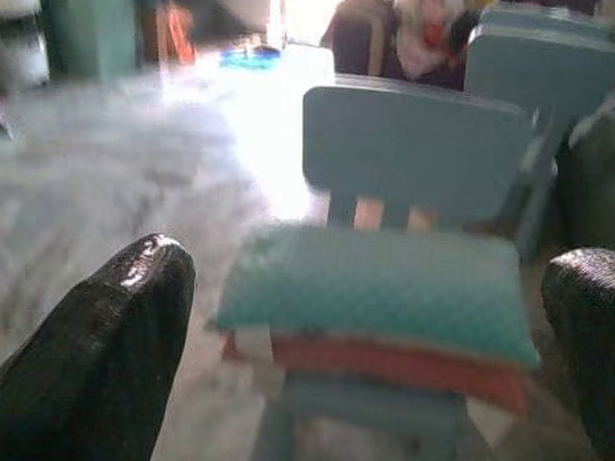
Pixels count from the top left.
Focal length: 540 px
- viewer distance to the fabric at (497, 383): 74.6 centimetres
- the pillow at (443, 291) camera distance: 73.8 centimetres
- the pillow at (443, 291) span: 41.3 centimetres
